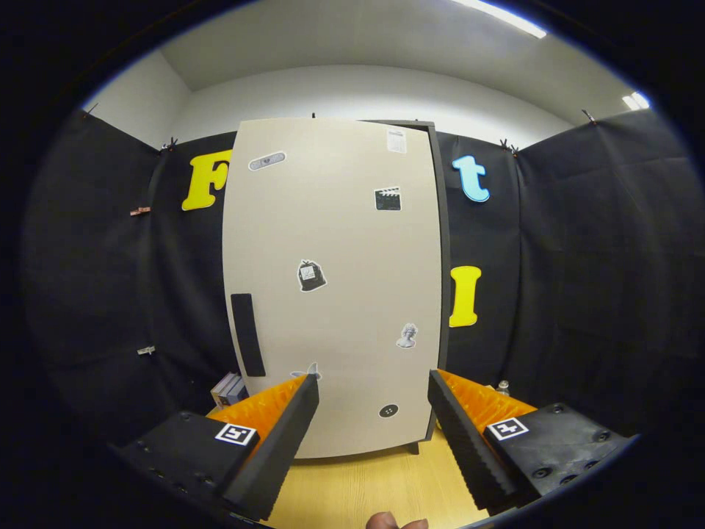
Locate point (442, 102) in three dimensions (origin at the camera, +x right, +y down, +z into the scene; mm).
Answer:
(482, -1073, 1000)

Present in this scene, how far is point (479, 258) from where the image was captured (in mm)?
1011

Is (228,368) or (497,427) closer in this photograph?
(497,427)

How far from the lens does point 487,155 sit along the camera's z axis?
3.301ft

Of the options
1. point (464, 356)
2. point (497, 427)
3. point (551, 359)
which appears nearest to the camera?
point (497, 427)

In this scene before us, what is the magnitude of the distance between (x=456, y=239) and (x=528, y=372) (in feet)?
2.886

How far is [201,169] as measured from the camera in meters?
0.763

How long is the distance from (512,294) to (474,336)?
318 millimetres

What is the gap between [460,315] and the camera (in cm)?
101.8

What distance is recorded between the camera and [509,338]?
1025 mm

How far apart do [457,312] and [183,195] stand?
1328 millimetres

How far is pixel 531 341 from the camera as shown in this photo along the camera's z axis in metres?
0.896

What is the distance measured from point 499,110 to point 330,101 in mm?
1080

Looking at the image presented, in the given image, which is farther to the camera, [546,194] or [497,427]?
[546,194]

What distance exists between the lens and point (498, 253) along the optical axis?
1.014 meters

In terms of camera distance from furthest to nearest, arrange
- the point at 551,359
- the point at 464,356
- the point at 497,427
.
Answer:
the point at 464,356
the point at 551,359
the point at 497,427

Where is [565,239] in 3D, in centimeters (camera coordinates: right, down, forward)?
(91.3, -14.1, 73.7)

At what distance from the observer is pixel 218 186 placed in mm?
771

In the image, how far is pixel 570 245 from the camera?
70.8cm

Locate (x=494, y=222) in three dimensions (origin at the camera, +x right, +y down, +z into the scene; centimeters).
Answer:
(68.4, -24.0, 101.1)

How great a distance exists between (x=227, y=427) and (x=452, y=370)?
4.042 feet

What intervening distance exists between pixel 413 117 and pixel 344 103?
1.168 ft

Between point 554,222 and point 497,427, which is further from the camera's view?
point 554,222
